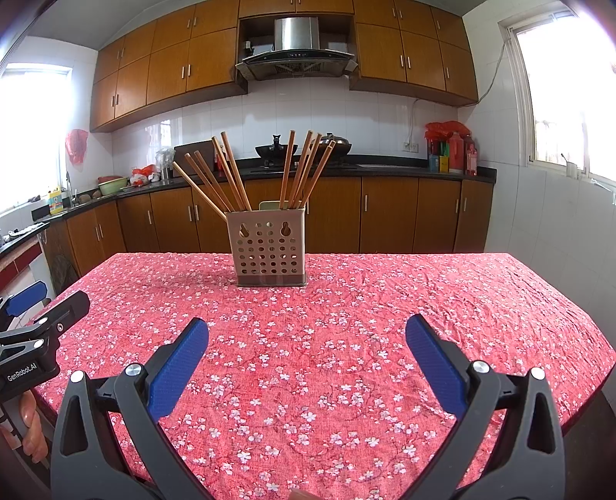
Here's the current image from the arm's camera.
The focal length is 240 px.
Give me the depth of the surface at <166, 218>. Give it in m. Answer: 1.49m.
How far does the camera sit from the surface at <430, 188> (m)? Answer: 1.45m.
Is it the case that the surface at <225, 81> lies farther from the camera than the surface at <241, 109>? True or false? Answer: False.
please estimate depth for the surface at <356, 228>
Give it in m. Answer: 1.56m.
Estimate the distance from the camera to the surface at <197, 429>. Give it in m. Answer: 0.16m.
From the camera, how far is the surface at <200, 64> (m)? Answer: 1.24m.
What is the direct line distance between the surface at <200, 64> and the surface at <197, 429> (m)? Answer: 2.04m.
